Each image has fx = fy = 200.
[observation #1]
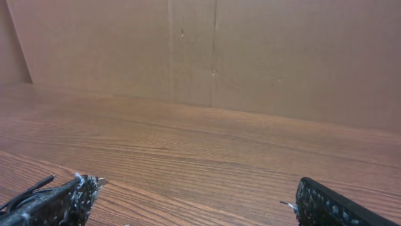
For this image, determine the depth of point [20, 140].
47.5 cm
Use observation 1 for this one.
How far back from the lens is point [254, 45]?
55.5 cm
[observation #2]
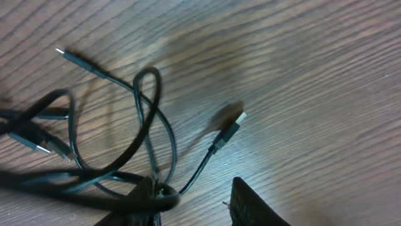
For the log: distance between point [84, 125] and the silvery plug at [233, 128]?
14.6 cm
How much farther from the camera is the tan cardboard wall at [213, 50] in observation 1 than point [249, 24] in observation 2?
42.8 cm
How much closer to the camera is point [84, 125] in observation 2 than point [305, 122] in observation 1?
36.9 cm
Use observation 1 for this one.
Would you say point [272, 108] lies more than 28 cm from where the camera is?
yep
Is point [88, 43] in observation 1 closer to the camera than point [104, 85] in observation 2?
nope
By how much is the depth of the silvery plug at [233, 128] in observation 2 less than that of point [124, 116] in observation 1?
39.5 cm
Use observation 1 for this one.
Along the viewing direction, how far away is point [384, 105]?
51.0 cm
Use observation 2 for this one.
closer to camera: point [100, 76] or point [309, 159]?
point [100, 76]
